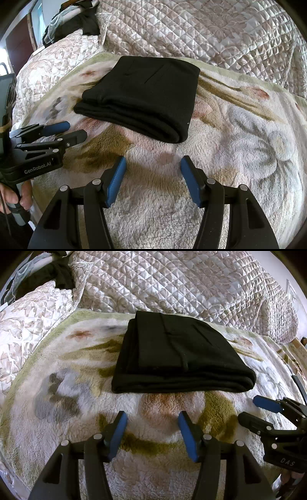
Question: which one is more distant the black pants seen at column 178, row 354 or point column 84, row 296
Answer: Point column 84, row 296 lies farther out.

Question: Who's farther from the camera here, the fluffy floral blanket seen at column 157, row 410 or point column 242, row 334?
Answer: Point column 242, row 334 is further.

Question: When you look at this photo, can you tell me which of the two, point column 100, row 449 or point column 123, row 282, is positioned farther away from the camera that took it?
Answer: Point column 123, row 282.

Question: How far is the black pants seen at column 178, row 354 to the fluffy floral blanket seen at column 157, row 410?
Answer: Roughly 7.2 centimetres.

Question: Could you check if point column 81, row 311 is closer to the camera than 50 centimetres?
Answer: Yep.

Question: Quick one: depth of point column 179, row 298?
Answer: Its depth is about 33.3 centimetres.

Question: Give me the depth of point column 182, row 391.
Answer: Roughly 13.9 centimetres from the viewpoint.

